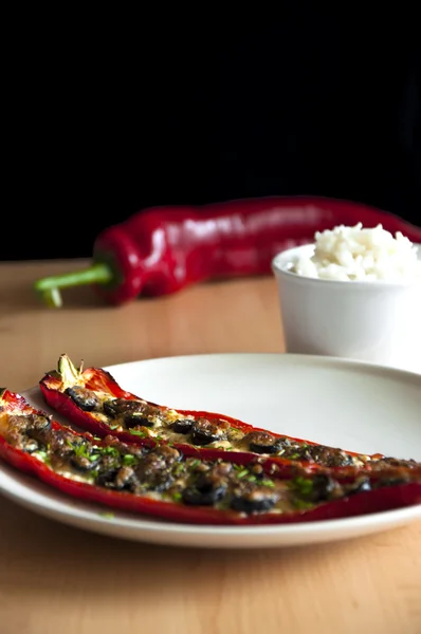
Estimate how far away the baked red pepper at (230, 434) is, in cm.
68.2
